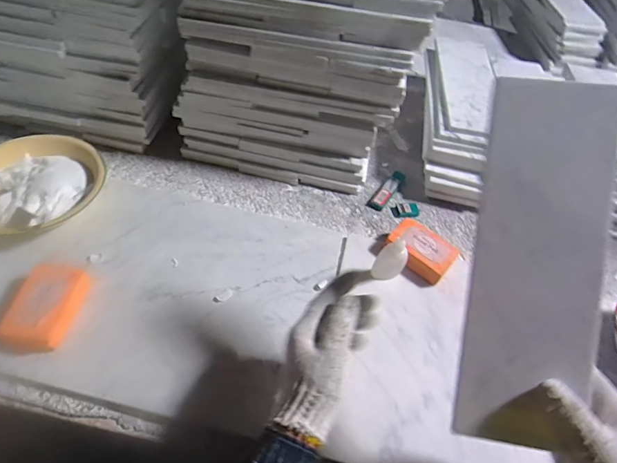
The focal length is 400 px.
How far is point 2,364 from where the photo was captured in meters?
0.446

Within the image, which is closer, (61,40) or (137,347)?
(137,347)

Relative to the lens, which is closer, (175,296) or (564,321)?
(564,321)

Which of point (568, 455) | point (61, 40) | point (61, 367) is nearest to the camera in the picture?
point (568, 455)

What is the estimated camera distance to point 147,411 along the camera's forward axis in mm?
437

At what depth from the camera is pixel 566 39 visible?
0.929 metres

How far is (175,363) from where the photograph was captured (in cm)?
46.9

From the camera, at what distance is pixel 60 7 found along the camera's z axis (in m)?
0.523

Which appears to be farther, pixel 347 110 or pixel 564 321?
pixel 347 110

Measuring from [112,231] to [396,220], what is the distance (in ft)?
1.414

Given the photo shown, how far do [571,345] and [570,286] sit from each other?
48 mm

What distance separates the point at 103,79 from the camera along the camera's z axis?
1.941ft

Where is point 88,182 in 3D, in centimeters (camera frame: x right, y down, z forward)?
(-32.2, -7.2, 58.8)

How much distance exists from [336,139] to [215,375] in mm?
383

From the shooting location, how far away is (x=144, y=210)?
601 millimetres

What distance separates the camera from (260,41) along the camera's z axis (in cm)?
52.2

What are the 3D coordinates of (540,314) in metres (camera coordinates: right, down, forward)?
(0.193, 0.069, 0.334)

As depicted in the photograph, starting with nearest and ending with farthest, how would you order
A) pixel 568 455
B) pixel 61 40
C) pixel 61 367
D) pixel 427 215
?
pixel 568 455
pixel 61 367
pixel 61 40
pixel 427 215

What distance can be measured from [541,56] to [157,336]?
44.09 inches

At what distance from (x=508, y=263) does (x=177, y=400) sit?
36.8 centimetres

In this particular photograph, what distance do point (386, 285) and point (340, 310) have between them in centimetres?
19.3

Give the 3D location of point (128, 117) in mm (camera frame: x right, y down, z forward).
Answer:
(-286, -181, 634)

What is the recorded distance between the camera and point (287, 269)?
0.560 meters
